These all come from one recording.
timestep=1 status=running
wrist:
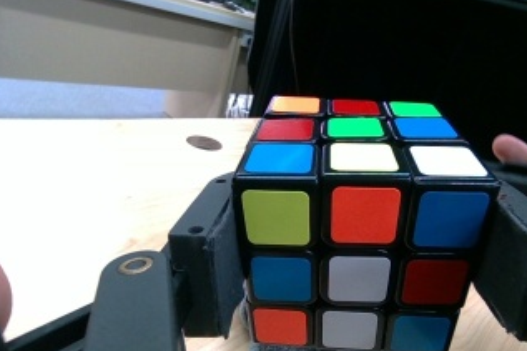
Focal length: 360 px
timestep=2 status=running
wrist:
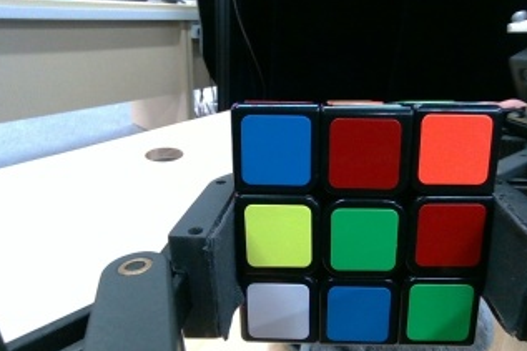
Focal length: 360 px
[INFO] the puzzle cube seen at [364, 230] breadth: 6.2 cm
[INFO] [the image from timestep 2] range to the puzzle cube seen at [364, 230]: 8.9 cm
